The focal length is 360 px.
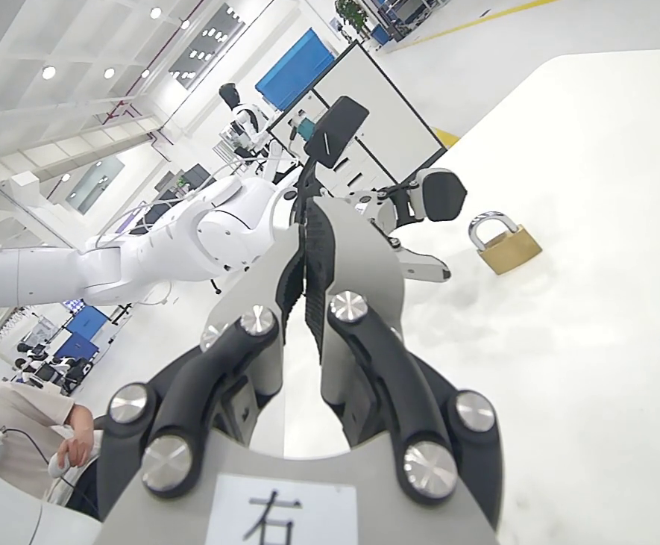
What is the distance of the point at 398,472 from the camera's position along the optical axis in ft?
0.213

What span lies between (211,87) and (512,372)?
6.017 metres

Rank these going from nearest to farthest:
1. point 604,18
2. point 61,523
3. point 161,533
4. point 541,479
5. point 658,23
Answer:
point 161,533, point 541,479, point 61,523, point 658,23, point 604,18

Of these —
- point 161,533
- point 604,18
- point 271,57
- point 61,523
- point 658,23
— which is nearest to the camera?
point 161,533

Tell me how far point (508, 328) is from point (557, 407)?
74 millimetres

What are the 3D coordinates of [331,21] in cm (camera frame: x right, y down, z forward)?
(8.6, -388.7, 506.4)

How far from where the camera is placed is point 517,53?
94.50 inches

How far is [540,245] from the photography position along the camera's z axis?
337mm

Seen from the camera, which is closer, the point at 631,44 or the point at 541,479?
the point at 541,479

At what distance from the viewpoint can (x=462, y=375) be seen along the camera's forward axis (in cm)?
31.4

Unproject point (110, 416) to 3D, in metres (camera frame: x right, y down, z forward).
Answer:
(-0.043, 0.028, 0.068)

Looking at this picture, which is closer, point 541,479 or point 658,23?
point 541,479

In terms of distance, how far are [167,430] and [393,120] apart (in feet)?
7.160

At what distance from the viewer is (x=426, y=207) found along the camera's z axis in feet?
1.107

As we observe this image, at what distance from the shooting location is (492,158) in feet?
1.558

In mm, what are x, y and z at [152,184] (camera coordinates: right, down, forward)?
(-2782, -1402, 5258)

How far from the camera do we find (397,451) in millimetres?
68

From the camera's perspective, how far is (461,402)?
79 mm

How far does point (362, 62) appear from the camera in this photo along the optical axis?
72.43 inches

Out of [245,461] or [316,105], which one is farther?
[316,105]

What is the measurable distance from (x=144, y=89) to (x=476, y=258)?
656.3 centimetres

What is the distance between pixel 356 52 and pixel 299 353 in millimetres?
1839
